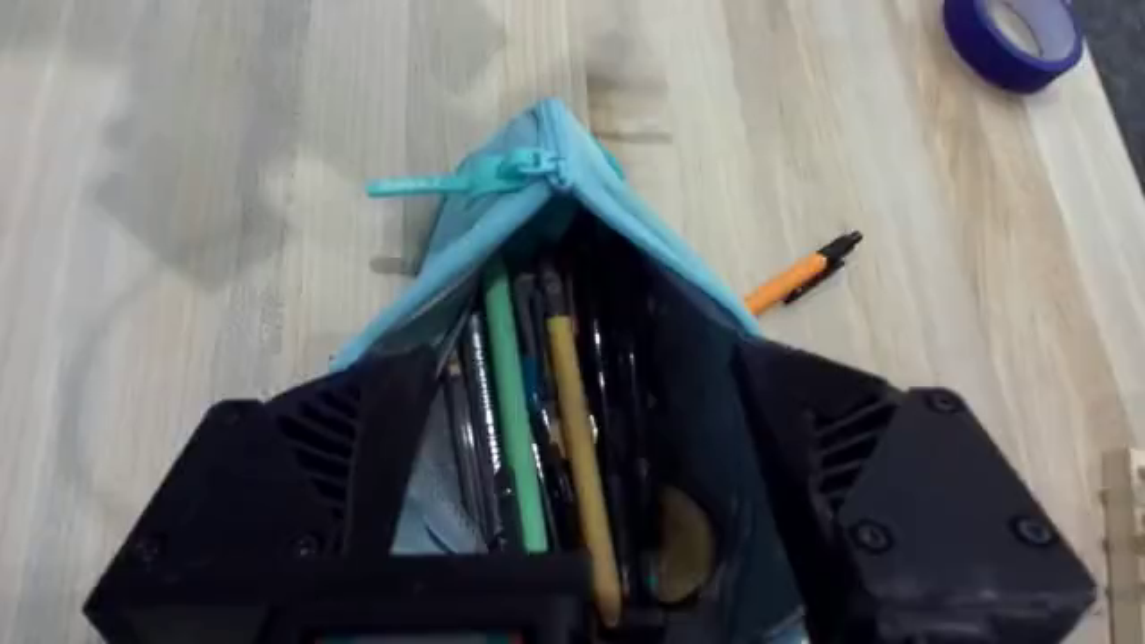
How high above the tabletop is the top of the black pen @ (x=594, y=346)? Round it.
3 centimetres.
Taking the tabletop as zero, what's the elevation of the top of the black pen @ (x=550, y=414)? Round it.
3 centimetres.
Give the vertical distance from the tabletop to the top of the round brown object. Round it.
5 centimetres.
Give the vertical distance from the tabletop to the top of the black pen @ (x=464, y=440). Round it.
3 centimetres.
